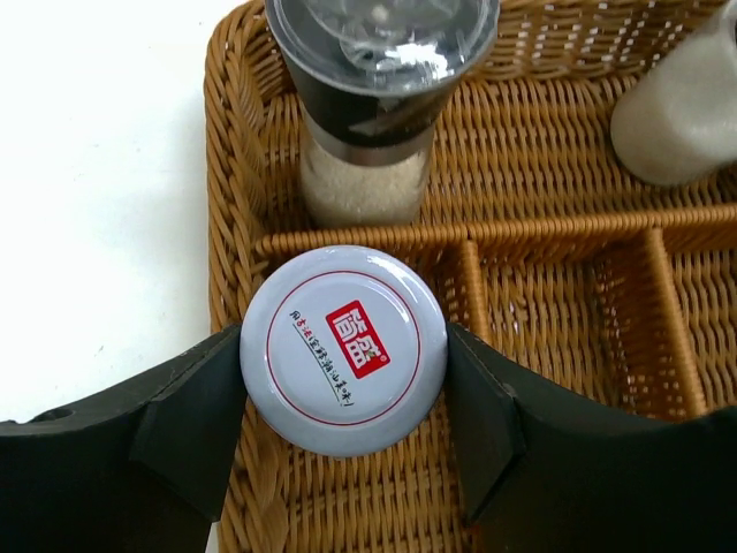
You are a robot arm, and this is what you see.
* **real distance the wicker tray at [553, 219] to the grey-capped shaker at [369, 104]:** 4.3 inches
* **depth margin the point at [214, 179] over the point at [305, 298]:** 2.1 inches
* **z offset the point at [109, 269] from the point at [243, 267]:** 2.3 inches
* **closer to viewer the grey-capped shaker at [369, 104] vs the wicker tray at [553, 219]:** the grey-capped shaker
